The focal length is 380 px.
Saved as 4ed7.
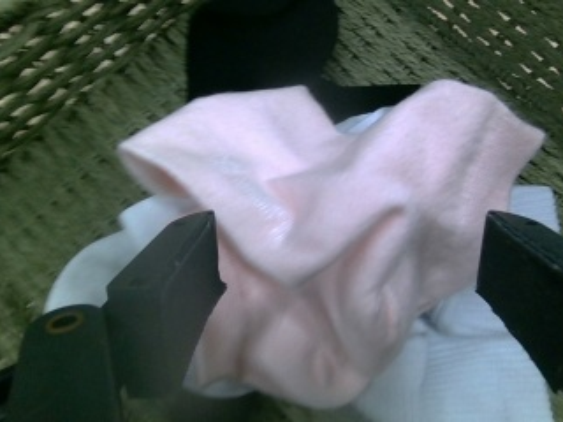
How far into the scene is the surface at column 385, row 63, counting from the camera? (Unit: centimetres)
20.3

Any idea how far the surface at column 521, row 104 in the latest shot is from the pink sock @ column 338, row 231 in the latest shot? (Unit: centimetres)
14.4

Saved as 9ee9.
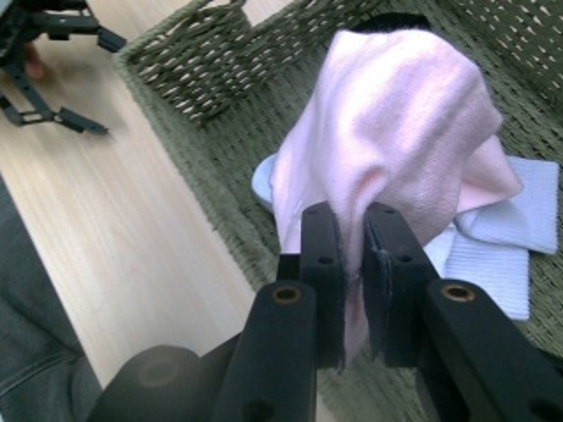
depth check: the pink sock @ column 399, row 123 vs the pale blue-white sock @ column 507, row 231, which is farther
pale blue-white sock

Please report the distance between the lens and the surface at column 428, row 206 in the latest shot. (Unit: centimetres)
14.1

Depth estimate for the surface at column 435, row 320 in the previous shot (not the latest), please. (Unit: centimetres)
15.4

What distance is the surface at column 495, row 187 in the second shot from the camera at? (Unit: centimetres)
23.5

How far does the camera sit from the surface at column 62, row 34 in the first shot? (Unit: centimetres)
17.0

